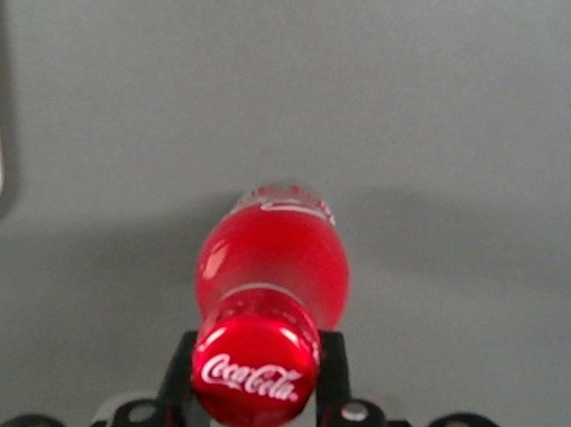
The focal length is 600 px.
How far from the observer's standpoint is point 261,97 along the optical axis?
38.1 cm

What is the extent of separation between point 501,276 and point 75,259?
28.4 cm

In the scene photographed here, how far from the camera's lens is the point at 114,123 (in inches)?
15.22

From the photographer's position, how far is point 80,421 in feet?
1.42

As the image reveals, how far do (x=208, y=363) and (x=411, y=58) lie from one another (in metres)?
0.29

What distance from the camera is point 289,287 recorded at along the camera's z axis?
162 millimetres

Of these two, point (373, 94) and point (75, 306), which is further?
point (75, 306)

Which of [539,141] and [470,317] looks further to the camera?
[470,317]

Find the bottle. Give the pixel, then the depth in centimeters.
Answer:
(269, 267), 16.7 centimeters

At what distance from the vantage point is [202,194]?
0.40 m

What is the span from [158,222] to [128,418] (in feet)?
0.96

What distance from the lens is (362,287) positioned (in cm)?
40.6

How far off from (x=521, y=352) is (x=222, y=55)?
11.11 inches

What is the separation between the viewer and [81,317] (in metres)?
0.41

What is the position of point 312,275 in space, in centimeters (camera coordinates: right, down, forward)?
(0.8, 1.7, 17.6)

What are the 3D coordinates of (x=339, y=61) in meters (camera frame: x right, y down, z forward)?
(0.034, -0.097, 0.374)

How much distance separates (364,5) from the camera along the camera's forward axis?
36.7cm
